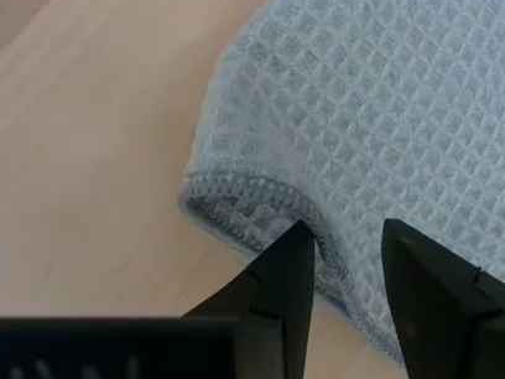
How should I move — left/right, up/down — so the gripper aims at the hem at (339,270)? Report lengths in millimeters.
1 mm to the left, 16 mm down.

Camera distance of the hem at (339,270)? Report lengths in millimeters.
Roughly 124 mm.

